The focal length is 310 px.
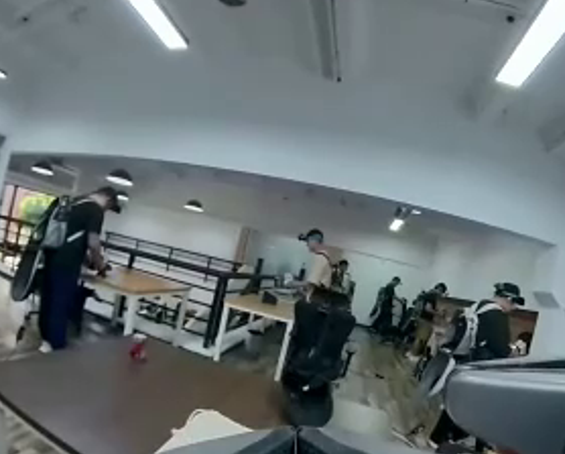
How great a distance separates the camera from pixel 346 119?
3281mm

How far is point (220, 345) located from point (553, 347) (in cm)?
352.6

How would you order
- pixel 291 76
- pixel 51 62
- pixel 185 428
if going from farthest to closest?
pixel 51 62 → pixel 291 76 → pixel 185 428

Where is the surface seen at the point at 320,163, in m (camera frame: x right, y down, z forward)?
(0.392, -0.670, 3.236)

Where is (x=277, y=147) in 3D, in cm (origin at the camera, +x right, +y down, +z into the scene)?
(-5.7, -87.2, 336.9)

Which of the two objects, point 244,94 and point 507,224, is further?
point 244,94

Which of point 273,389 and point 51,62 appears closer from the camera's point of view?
point 273,389

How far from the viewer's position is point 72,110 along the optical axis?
13.744ft

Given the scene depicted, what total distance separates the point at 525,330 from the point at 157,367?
4.164 m

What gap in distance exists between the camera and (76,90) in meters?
4.227

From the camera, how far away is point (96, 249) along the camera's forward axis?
248.5cm

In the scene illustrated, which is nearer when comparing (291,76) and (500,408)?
(500,408)

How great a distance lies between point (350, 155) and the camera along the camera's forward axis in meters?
3.192

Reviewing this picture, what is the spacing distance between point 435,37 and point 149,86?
11.331ft

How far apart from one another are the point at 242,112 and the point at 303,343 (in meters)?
2.633

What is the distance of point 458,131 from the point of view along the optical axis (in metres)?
3.021

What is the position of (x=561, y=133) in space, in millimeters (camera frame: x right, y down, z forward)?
(2791, -1063, 2448)

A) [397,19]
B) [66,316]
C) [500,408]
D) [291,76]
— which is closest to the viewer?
[500,408]

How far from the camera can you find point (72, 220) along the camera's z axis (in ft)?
7.455

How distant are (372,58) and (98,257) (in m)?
3.301

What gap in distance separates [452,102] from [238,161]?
8.024 ft

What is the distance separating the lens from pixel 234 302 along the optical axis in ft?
10.409

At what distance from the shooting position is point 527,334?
3.051 metres
